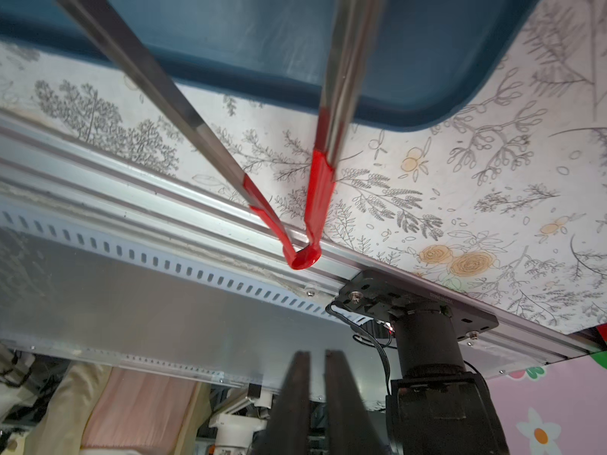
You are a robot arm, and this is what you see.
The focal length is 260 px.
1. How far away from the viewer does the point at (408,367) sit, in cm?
Approx. 22.8 cm
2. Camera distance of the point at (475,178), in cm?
Approx. 17.5 cm
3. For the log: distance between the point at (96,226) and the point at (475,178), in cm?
Approx. 31.7 cm
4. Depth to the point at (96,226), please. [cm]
Approx. 23.9 cm
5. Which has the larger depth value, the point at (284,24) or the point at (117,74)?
The point at (117,74)
